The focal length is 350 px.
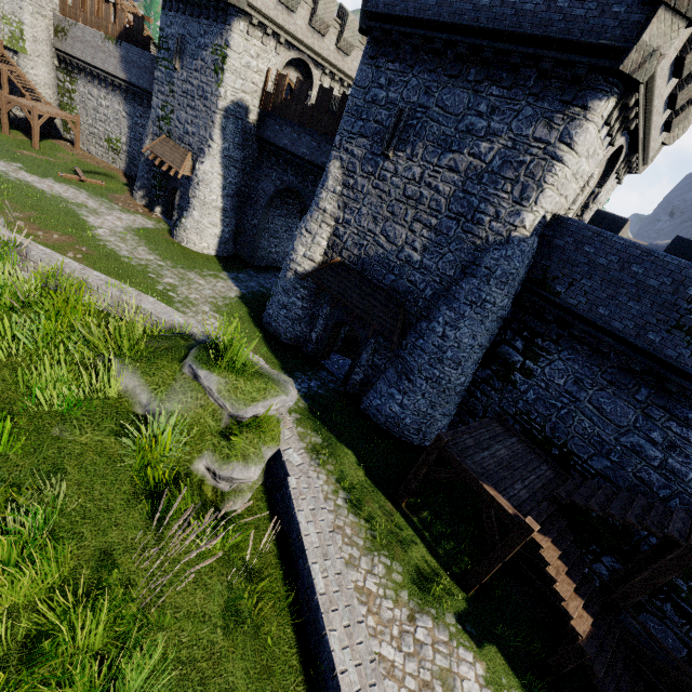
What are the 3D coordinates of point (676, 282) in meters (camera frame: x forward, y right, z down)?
(9.95, 9.49, -1.82)

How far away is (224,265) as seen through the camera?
80.3ft

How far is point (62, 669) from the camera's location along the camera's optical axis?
2.81 meters

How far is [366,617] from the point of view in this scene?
845cm

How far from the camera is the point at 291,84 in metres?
24.1

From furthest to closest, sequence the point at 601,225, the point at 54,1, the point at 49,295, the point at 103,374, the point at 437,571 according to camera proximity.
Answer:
the point at 54,1
the point at 601,225
the point at 437,571
the point at 49,295
the point at 103,374

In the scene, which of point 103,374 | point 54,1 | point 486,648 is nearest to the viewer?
point 103,374

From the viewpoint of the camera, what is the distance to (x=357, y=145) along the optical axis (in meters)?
15.2

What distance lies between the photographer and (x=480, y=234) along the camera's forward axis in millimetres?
12391

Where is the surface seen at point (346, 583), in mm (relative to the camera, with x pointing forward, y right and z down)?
(4477, 7, 3071)

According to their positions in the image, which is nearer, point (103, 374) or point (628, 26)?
point (103, 374)

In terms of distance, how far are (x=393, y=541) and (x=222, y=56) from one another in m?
26.4

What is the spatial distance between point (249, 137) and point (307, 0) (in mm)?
8251

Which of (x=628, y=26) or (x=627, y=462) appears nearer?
(x=628, y=26)

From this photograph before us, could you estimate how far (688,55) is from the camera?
9852 millimetres

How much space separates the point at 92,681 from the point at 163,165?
93.5 ft

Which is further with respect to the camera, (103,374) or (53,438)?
(103,374)

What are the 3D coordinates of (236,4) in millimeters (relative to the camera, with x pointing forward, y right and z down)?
(18625, -5908, -18363)

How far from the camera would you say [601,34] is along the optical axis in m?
9.28

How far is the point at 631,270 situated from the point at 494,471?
7507mm

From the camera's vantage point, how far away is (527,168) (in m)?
11.2

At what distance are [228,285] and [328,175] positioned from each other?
971 cm

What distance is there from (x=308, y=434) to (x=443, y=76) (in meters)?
14.1
